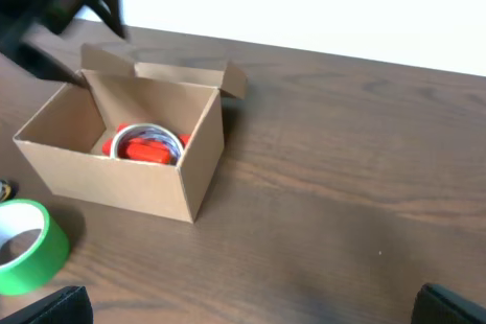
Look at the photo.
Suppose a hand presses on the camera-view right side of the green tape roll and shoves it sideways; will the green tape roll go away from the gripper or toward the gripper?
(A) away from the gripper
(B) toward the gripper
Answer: (A) away from the gripper
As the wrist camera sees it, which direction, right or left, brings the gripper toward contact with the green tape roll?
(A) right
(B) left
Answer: (B) left
